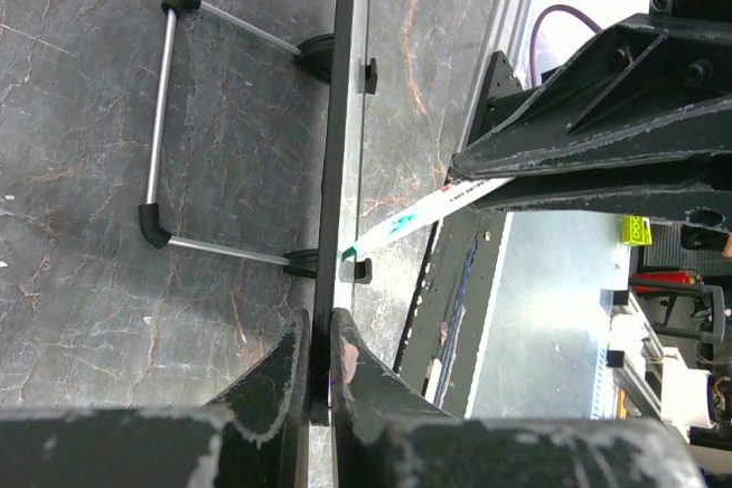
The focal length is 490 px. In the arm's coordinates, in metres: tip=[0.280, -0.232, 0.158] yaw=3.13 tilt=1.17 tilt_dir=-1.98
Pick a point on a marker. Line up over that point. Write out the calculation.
Marker: at (462, 191)
Where the gripper would land: (136, 323)
Error right in the picture ≈ 0.057 m
Error up in the picture ≈ 0.048 m
Picture right, in the arm's axes = (cos(yaw), sin(yaw)) = (cos(3.13), sin(3.13)) = (-1.000, 0.012)
Picture up, in the arm's axes = (-sin(yaw), cos(yaw)) = (-0.012, -1.000)
Move = error right * picture right + error up * picture up = 0.057 * (-1.000, 0.012) + 0.048 * (-0.012, -1.000) = (-0.058, -0.047) m
Target = tip + move = (0.280, -0.232) + (-0.058, -0.047) = (0.222, -0.279) m
Length of the move = sqrt((-0.058)^2 + (-0.047)^2) = 0.075 m
Lined up to begin with (within 0.02 m)? 0.075 >= 0.02, so no
